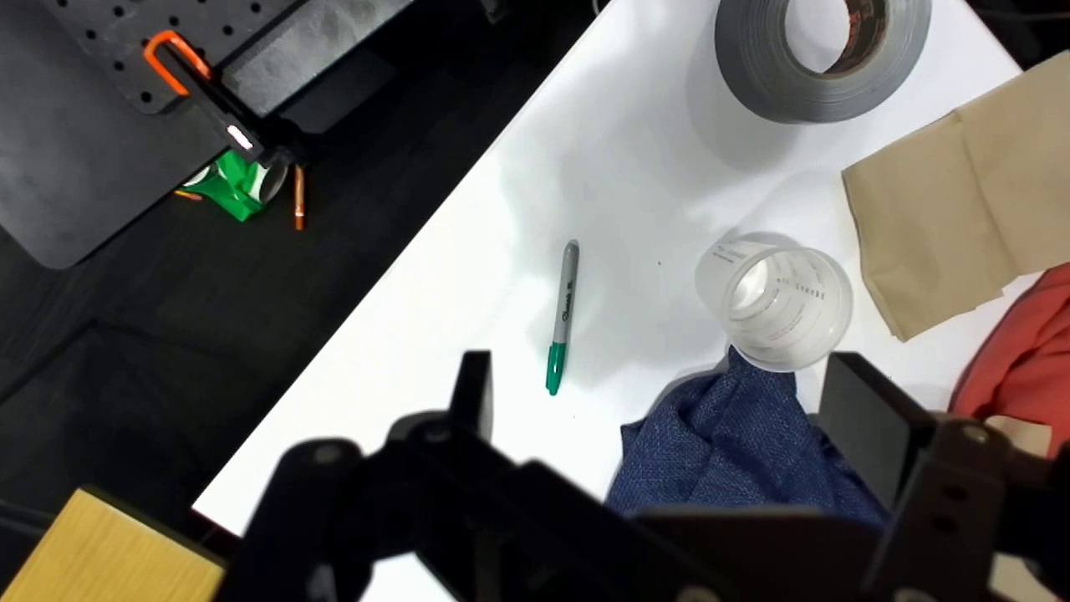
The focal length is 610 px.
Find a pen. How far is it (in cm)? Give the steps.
Location: (562, 318)
Opposite edges: (551, 394), (575, 240)
Span in the image = sqrt((575 - 551)^2 + (394 - 240)^2) = 156 px
Physical span: about 13.8 cm
Distance from the camera = focal length * physical span / span in the image = 610 * 13.8 / 156 = 54.0 cm
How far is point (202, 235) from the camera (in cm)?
119.5
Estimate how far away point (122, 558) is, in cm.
55.5
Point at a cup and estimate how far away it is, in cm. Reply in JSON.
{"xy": [772, 301], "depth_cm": 51.9}
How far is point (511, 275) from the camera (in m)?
0.522
